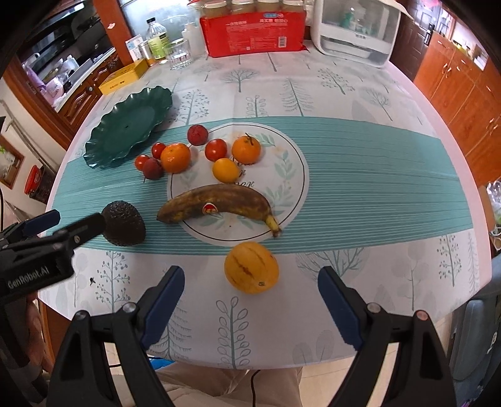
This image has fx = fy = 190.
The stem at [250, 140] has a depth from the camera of 9.2 inches.
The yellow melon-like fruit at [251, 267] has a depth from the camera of 6.5 inches.
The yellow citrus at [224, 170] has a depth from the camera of 9.3 inches.
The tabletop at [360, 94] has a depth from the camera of 12.5 inches.
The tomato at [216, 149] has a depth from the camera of 9.8 inches.
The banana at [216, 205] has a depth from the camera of 8.5 inches.
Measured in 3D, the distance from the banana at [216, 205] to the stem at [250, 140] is 3.8 inches.
